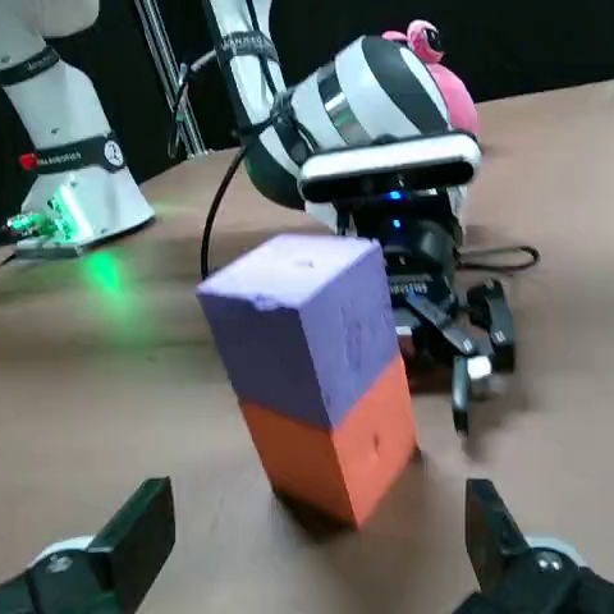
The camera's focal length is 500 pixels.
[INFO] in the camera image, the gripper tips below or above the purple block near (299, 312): Below
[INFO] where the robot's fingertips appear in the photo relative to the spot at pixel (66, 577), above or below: Above
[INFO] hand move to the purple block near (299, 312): Left 1.0 centimeters / up 5.0 centimeters / forward 3.0 centimeters
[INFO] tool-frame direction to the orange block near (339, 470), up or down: Down
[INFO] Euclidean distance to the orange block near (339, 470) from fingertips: 6.2 centimeters
